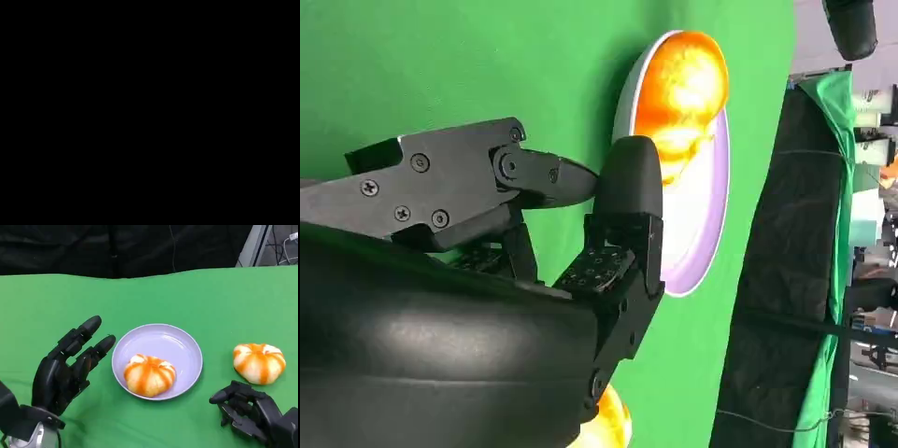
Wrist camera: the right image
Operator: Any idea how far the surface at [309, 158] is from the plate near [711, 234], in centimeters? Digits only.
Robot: 32.5
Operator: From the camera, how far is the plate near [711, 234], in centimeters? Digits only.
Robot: 36.7
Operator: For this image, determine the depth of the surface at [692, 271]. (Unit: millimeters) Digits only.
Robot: 340
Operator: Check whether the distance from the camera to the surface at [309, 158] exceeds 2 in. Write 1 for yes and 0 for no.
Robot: 1
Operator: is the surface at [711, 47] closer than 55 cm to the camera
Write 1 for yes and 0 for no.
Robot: 1
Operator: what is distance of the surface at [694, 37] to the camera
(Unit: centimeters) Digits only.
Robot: 25.0
